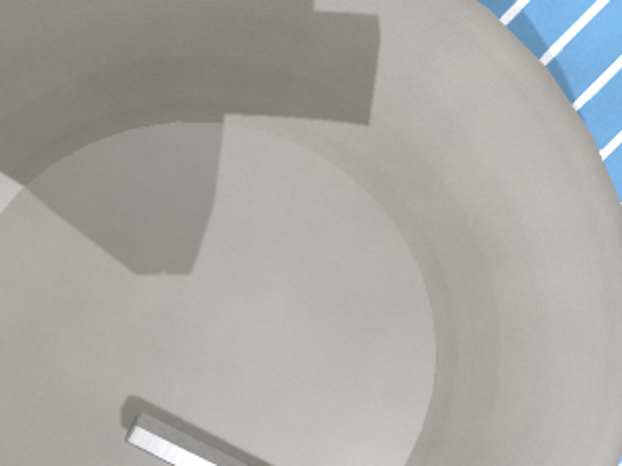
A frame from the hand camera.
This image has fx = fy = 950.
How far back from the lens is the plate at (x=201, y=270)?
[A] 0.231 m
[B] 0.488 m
A
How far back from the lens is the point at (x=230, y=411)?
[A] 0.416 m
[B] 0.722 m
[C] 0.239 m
C
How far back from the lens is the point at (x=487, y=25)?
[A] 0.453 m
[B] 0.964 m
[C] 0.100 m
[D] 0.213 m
D
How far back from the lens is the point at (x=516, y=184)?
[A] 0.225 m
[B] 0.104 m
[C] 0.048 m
A
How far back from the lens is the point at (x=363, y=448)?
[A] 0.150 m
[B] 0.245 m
B
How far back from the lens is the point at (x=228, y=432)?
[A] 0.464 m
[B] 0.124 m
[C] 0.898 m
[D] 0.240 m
D
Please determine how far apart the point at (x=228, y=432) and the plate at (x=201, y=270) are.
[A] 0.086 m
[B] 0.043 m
B
